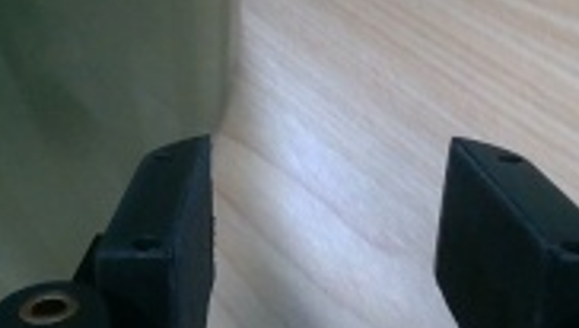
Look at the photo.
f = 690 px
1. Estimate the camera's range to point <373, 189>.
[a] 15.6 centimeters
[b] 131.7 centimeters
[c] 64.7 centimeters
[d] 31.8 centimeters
[a] 15.6 centimeters
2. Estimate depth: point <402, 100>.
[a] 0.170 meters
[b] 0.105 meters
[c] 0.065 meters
[a] 0.170 meters
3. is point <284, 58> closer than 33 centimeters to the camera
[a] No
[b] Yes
[b] Yes
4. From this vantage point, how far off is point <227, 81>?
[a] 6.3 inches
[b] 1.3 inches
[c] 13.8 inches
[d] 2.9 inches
[a] 6.3 inches
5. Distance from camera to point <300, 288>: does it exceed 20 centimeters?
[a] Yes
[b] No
[b] No
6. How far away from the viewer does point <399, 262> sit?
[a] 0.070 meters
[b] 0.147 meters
[b] 0.147 meters
